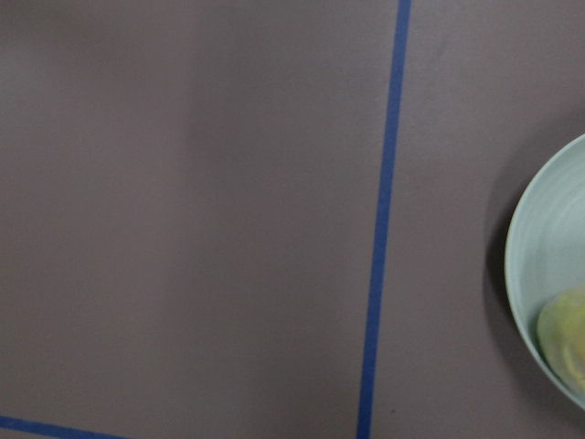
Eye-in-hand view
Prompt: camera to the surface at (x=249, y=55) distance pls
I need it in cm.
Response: 36.0 centimetres

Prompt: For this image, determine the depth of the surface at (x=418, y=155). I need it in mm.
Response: 339 millimetres

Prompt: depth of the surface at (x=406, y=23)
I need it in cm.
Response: 35.0 centimetres

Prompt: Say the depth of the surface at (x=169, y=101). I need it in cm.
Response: 36.3 centimetres

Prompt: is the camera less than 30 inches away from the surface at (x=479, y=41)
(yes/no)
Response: Yes

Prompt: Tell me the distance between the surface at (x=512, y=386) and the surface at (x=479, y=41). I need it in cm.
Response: 27.2 centimetres

